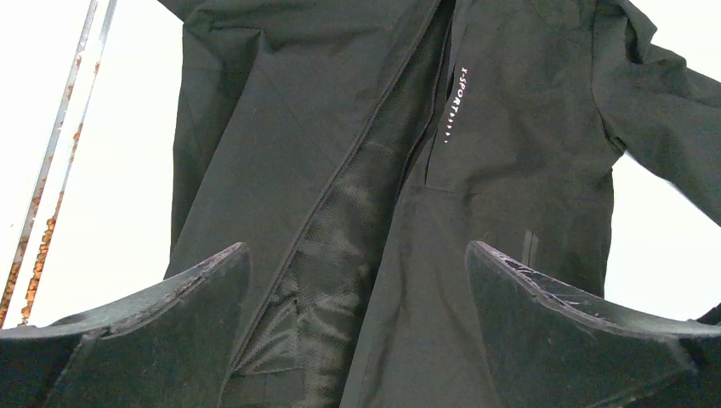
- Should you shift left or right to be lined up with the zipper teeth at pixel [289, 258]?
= left
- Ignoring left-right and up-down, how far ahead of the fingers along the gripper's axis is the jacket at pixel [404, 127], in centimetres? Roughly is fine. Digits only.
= 23
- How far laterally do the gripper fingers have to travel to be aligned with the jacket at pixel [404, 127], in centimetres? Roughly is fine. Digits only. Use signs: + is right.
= 5
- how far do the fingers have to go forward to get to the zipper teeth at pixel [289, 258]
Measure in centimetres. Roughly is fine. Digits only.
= 9
